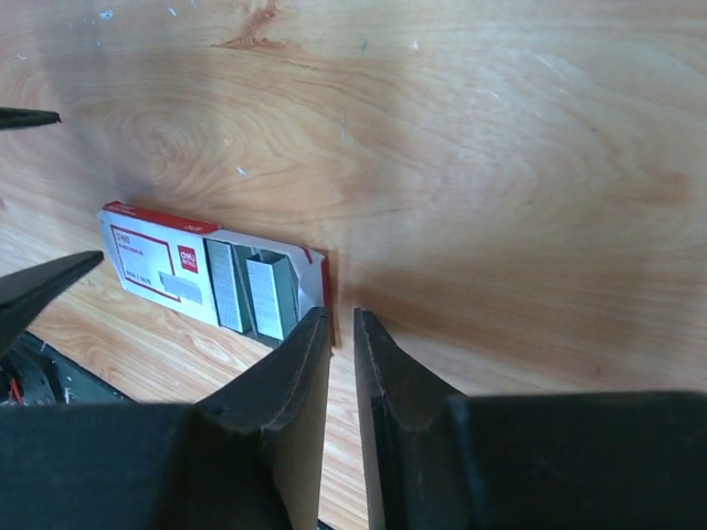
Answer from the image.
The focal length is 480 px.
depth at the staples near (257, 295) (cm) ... 16.4
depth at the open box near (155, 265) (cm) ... 19.2
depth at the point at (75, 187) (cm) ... 23.2
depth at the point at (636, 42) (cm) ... 8.5
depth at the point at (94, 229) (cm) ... 23.7
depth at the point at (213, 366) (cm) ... 21.9
